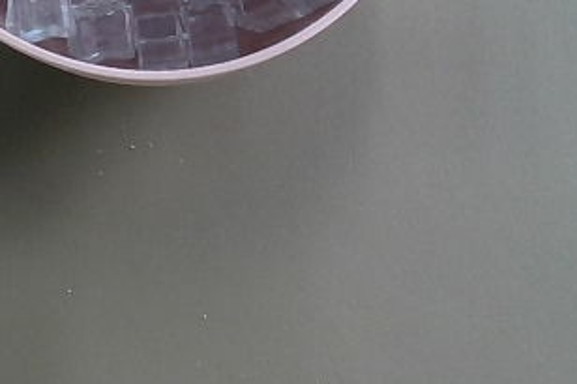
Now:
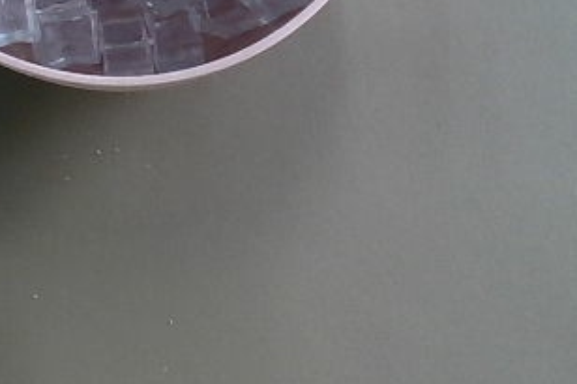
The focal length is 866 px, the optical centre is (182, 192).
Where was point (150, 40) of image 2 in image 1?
[185, 34]
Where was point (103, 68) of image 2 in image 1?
[138, 62]
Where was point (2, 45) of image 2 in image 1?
[38, 40]
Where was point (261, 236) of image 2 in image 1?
[295, 231]
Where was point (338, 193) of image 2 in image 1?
[372, 188]
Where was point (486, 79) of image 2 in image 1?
[523, 72]
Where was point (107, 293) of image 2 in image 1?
[141, 287]
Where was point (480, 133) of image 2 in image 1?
[517, 127]
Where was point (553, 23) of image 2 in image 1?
out of view
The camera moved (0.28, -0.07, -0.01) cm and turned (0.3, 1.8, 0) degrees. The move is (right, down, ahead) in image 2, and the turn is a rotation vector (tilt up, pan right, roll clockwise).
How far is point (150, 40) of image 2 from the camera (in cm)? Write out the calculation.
Match in image 1: (185, 34)
Lens distortion: small
Without the rotation = (185, 34) rotated by (-0.3, -1.8, 0) degrees = (158, 39)
Parallax in x = 158 − 150 = 8 px, too small to triangulate
Estimated depth ≈ 33.4 cm
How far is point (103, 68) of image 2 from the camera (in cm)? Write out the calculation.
Match in image 1: (138, 62)
Lens distortion: small
Without the rotation = (138, 62) rotated by (-0.3, -1.8, 0) degrees = (111, 66)
Parallax in x = 111 − 103 = 8 px, too small to triangulate
Estimated depth ≈ 33.1 cm
